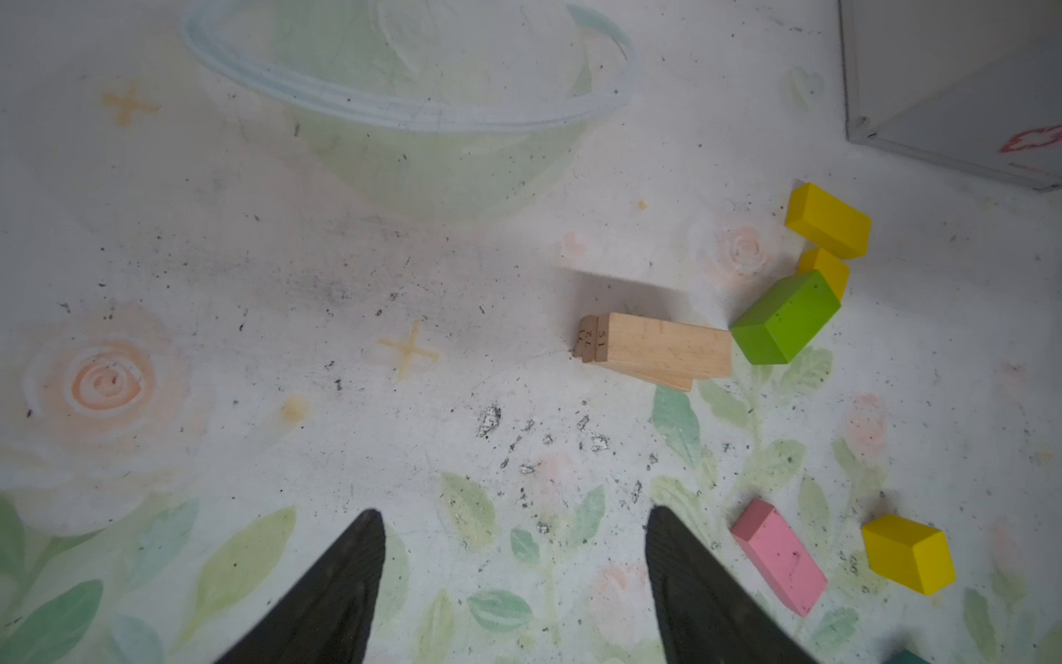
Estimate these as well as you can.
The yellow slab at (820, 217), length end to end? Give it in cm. 6.6 centimeters.
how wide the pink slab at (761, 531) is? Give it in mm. 32 millimeters.
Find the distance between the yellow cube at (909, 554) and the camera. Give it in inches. 9.5 inches.
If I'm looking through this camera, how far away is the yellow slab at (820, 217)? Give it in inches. 10.8 inches.
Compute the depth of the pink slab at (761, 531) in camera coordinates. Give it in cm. 23.1 centimeters.
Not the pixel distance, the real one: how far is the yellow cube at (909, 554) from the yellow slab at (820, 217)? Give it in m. 0.216 meters.
